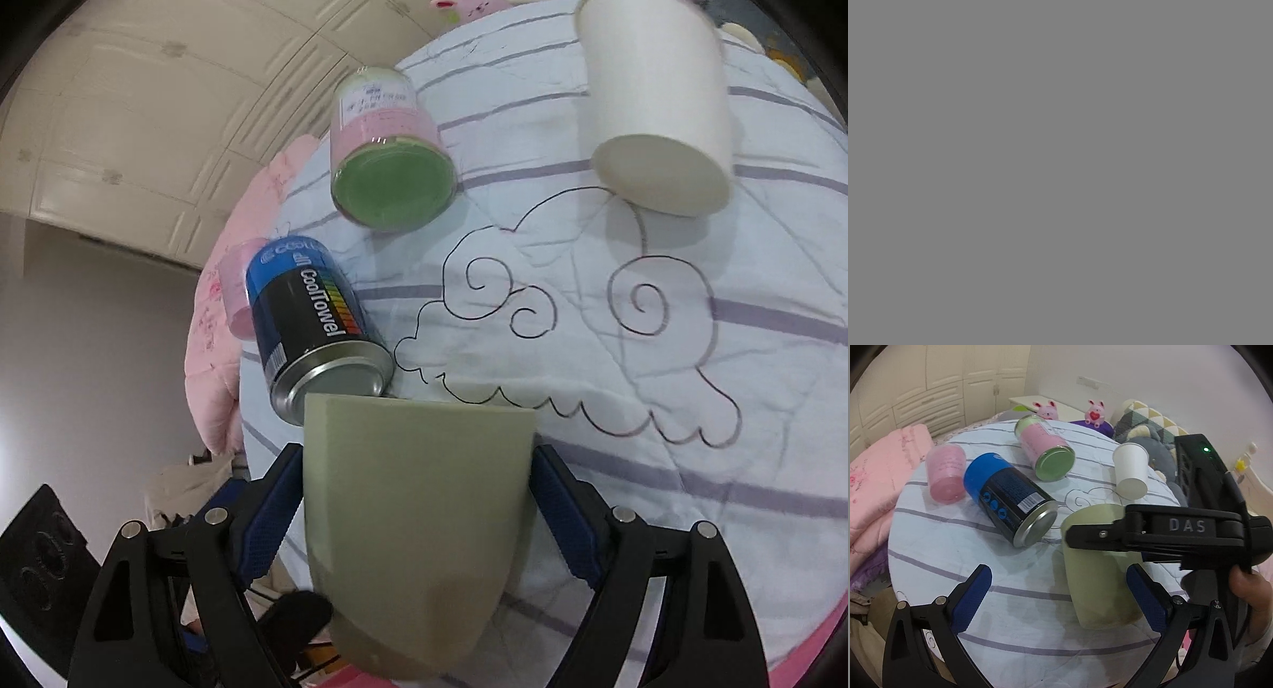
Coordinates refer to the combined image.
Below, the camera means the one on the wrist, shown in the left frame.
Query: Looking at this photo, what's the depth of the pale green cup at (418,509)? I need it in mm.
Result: ~82mm
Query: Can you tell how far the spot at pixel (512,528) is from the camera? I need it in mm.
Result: ~93mm
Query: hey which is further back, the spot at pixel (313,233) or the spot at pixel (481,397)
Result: the spot at pixel (313,233)
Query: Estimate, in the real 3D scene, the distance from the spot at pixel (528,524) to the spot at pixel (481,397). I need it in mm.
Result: ~56mm
